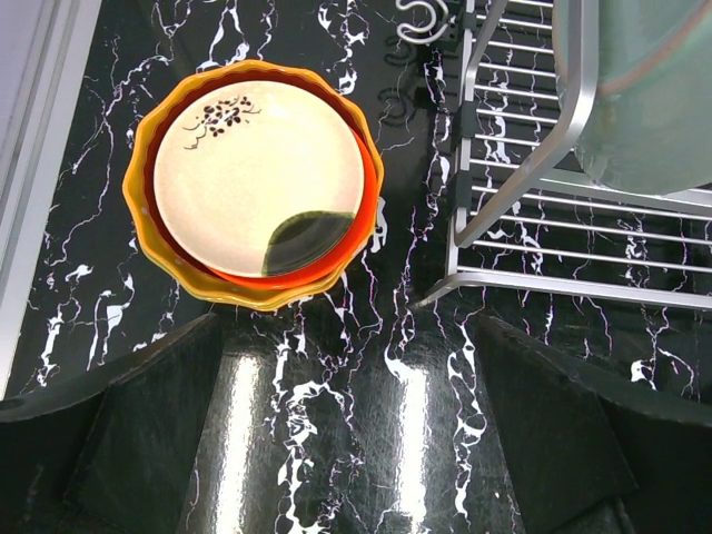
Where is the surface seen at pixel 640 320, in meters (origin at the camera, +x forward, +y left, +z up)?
(0.392, -0.258, -0.045)

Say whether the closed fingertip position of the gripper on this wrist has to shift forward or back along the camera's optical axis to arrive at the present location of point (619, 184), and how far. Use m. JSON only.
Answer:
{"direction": "forward", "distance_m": 0.024}

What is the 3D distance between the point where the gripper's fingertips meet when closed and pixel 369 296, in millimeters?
231

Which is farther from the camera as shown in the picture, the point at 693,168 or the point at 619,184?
the point at 619,184

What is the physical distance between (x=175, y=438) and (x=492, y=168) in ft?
1.23

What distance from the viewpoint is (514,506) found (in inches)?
13.97

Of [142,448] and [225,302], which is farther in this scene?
[225,302]

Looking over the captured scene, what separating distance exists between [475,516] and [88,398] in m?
0.36

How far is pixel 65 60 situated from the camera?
0.41 m

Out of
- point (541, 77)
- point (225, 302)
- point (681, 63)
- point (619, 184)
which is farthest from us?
point (541, 77)

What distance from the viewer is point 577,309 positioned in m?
0.39

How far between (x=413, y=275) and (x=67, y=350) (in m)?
0.30

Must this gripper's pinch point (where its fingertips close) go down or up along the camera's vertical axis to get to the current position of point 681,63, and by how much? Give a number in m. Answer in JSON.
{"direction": "up", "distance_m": 0.081}

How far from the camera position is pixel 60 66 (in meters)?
0.41

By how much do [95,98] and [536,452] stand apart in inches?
18.04

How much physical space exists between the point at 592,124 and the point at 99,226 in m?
0.38

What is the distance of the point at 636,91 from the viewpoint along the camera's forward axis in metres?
0.14

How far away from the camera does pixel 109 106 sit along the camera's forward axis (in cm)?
39.6

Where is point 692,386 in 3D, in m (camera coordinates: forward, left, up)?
(0.383, -0.299, -0.103)

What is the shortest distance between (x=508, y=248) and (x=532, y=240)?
2.6 centimetres

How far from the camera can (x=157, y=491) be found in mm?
99

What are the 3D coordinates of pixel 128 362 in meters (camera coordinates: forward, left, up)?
(0.098, 0.052, -0.021)

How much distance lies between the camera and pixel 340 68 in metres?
0.42

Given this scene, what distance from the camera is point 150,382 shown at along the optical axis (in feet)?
0.31

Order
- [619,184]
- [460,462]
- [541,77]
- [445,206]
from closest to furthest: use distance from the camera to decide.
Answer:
[619,184] < [460,462] < [445,206] < [541,77]

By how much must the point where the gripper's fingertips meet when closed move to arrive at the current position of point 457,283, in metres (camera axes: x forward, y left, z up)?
(0.158, -0.073, 0.011)
